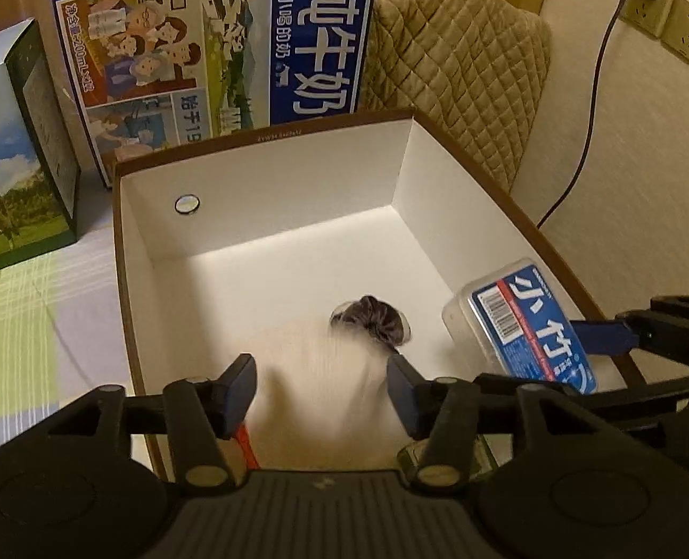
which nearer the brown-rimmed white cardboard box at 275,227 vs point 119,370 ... point 119,370
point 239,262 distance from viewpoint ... 336 mm
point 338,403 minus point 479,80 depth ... -236 mm
